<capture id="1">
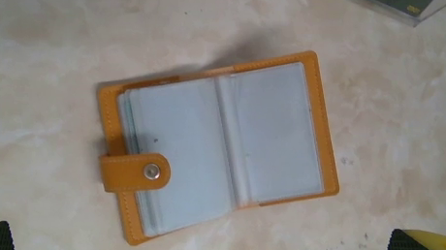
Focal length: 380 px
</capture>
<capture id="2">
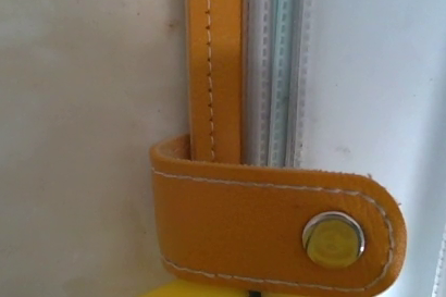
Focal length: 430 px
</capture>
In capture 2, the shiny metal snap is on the right.
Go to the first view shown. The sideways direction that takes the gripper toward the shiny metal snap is left.
